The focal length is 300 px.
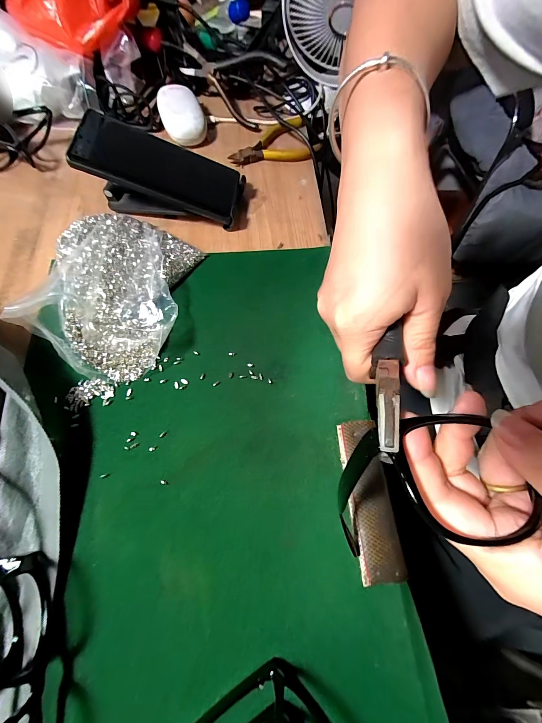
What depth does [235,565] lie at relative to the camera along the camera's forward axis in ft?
0.76

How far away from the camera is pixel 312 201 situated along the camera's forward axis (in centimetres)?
37.4

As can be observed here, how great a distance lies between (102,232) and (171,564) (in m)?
0.31

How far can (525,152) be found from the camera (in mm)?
850

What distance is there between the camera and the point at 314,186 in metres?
0.39

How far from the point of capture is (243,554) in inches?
9.27

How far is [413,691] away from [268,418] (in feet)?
0.68

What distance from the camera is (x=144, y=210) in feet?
1.16

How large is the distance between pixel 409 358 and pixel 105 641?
0.905 ft

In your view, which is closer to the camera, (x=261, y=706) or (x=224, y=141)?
(x=261, y=706)

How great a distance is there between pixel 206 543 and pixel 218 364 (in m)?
0.15

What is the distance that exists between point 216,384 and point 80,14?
50.8 cm

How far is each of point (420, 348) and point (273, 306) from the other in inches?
7.56

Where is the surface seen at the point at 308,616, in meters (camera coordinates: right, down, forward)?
(0.027, 0.183, 0.218)

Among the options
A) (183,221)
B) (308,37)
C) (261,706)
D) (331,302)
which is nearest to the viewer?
(331,302)

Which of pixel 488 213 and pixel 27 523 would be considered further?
pixel 488 213

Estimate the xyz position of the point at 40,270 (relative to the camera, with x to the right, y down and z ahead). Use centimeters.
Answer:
(-25.3, -10.0, 33.2)

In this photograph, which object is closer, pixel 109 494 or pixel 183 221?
pixel 109 494

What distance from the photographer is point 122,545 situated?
234mm

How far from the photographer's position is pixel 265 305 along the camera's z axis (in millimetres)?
321

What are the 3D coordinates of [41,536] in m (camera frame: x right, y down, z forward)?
(-0.172, 0.131, 0.227)

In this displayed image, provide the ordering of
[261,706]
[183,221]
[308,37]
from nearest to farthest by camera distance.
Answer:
[261,706]
[183,221]
[308,37]

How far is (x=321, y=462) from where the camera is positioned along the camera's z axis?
25.9 centimetres
